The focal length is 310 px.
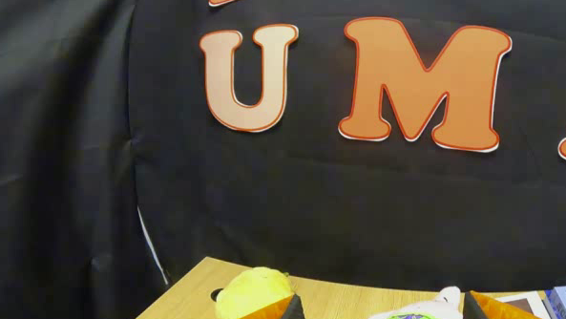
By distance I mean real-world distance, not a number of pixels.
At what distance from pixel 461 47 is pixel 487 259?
0.599 metres

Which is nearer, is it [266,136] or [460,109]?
[460,109]

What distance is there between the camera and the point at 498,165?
0.571m

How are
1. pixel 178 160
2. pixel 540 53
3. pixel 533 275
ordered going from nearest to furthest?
1. pixel 540 53
2. pixel 533 275
3. pixel 178 160

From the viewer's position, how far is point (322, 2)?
0.665 meters

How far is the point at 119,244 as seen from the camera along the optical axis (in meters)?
0.945

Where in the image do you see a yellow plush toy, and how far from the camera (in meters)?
(252,291), 0.552 meters

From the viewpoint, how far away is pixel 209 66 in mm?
830

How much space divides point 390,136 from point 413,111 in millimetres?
82

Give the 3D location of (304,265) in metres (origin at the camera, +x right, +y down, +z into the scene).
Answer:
(0.048, 0.346, 0.851)

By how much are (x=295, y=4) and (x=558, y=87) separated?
2.185 feet

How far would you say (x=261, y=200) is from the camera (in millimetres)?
855

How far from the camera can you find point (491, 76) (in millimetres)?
536

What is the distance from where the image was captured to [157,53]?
89.9cm

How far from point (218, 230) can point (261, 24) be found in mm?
696

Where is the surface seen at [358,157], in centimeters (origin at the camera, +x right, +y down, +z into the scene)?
(17.2, -0.7, 70.6)

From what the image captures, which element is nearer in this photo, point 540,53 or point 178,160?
point 540,53

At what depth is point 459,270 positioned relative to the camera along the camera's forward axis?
2.164ft
